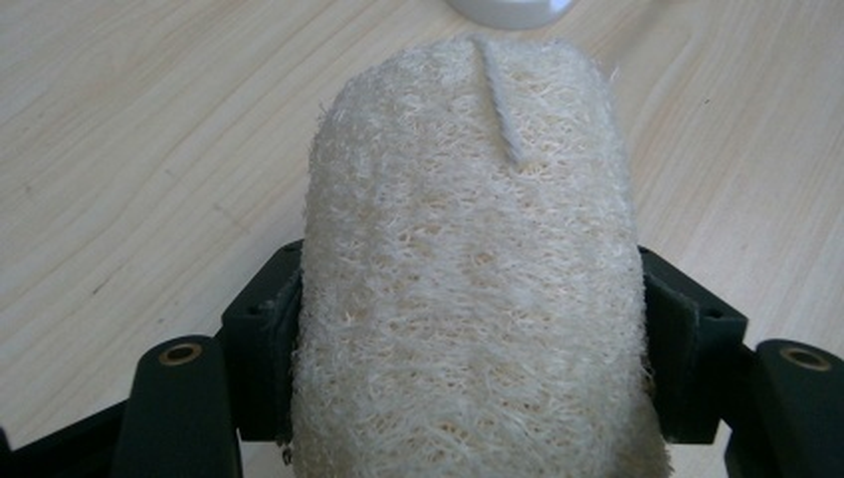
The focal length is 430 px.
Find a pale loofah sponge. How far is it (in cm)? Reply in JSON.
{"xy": [470, 373], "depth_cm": 4.9}
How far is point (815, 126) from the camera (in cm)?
18.0
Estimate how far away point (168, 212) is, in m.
0.162
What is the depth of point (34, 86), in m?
0.182
